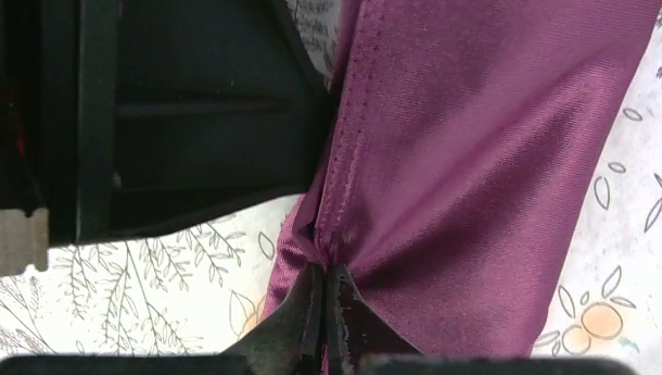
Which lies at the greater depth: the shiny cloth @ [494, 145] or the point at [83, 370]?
shiny cloth @ [494, 145]

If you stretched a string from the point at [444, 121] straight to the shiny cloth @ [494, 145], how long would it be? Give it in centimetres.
1.6

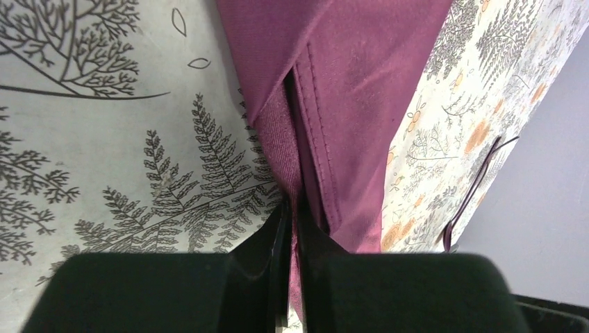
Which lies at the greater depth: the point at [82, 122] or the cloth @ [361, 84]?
cloth @ [361, 84]

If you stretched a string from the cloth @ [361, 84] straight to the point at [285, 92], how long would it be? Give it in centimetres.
4.3

